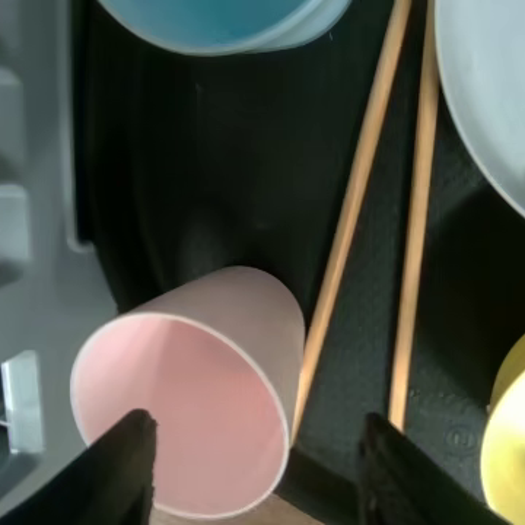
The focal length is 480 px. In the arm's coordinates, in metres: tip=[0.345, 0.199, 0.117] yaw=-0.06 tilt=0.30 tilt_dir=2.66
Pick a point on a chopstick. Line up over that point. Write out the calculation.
Chopstick: pixel (378, 99)
Spot straight below the gripper: (331, 260)
Error right in the image ≈ 0.014 m
Error up in the image ≈ 0.067 m
Image right, in the arm's axes = (cos(yaw), sin(yaw)) = (cos(-0.06), sin(-0.06)) = (0.998, -0.060)
Image up, in the arm's axes = (-sin(yaw), cos(yaw)) = (0.060, 0.998)
Move = error right × image right + error up × image up = 0.014 × (0.998, -0.060) + 0.067 × (0.060, 0.998) = (0.018, 0.066) m
Goal = tip + move = (0.345, 0.199) + (0.018, 0.066) = (0.363, 0.265) m
Length of the move = √(0.018² + 0.066²) = 0.068 m
Lined up before the move (within 0.02 m)? 0.068 ≥ 0.02, so no
